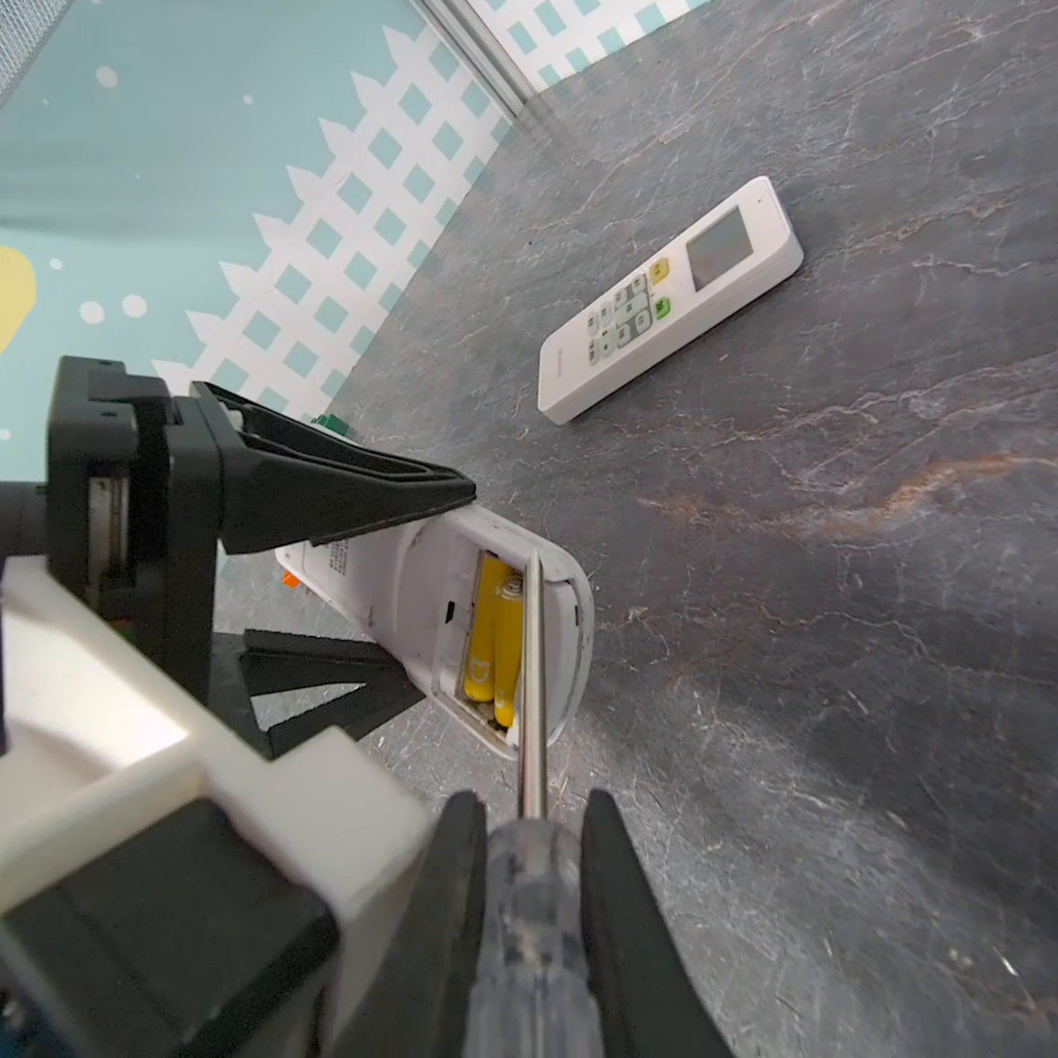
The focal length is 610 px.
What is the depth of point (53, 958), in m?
0.06
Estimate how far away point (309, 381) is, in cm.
72.4
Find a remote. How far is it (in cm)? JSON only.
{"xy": [734, 254], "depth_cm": 25.1}
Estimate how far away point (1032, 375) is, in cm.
16.4
